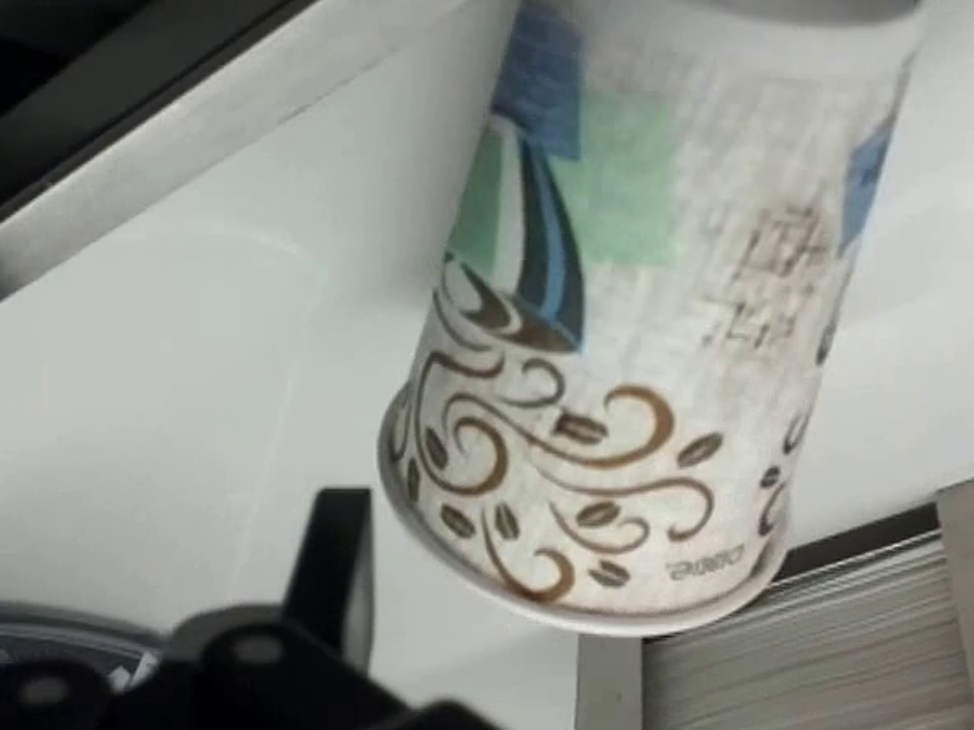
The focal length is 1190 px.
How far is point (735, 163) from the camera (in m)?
0.17
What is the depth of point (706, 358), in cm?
18.2
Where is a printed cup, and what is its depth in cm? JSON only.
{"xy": [670, 226], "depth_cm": 17.4}
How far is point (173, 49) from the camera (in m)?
0.27
